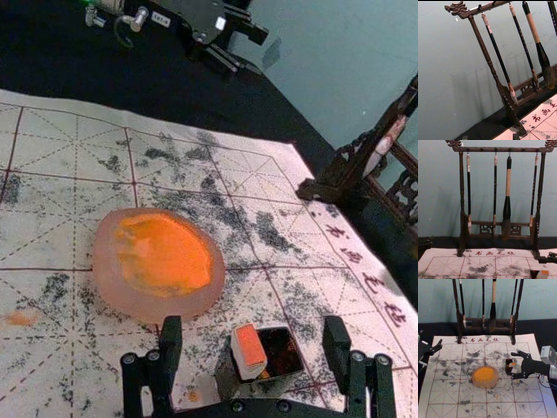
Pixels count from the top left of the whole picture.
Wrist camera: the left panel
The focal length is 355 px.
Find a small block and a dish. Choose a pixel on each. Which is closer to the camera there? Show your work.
Small block: pixel (247, 351), depth ≈ 15.2 cm
Dish: pixel (117, 290), depth ≈ 21.9 cm
Compare the depths: 15.2 < 21.9
Closer: small block
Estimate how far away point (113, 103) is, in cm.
42.4
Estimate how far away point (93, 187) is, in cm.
30.0
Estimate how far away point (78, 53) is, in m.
0.496
